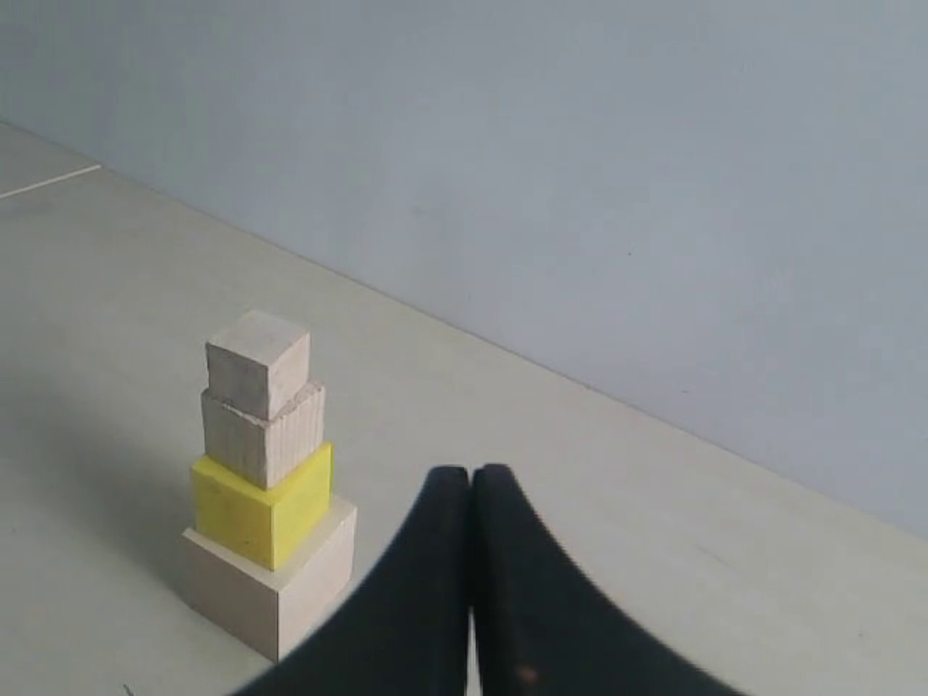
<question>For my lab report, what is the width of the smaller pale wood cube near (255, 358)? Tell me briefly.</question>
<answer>Somewhere near 0.059 meters.</answer>
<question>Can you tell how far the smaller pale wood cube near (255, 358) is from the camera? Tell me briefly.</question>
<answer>Close to 0.375 meters.</answer>
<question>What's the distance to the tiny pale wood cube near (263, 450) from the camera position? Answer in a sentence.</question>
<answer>I'd estimate 0.400 meters.</answer>
